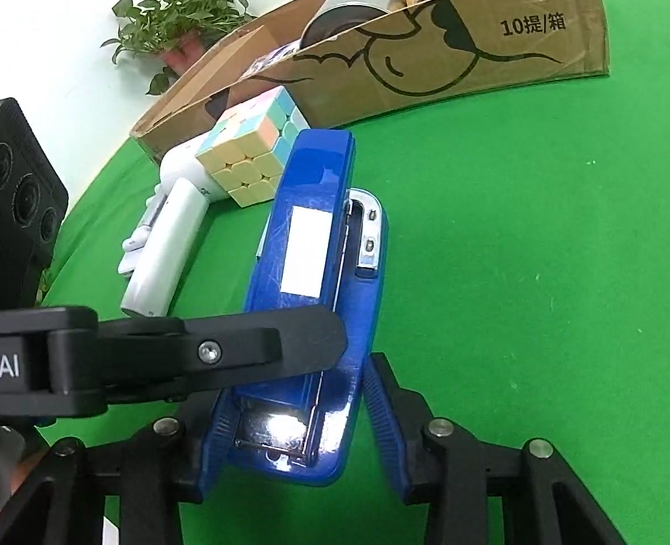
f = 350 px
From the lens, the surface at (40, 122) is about 58 cm away.
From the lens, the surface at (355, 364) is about 12 cm away.
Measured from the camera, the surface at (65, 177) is 66 cm away.
